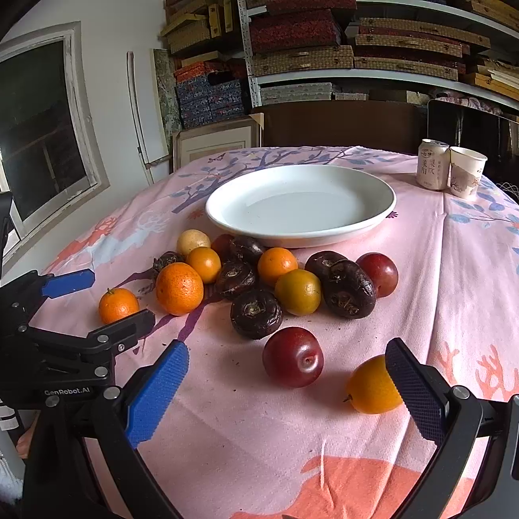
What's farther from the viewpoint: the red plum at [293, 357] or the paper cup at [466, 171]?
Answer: The paper cup
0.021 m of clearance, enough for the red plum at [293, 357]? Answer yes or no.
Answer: No
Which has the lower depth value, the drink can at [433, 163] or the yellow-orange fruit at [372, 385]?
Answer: The yellow-orange fruit
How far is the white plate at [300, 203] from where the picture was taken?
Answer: 13.9 in
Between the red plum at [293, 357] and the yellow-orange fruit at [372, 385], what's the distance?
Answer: 1.9 in
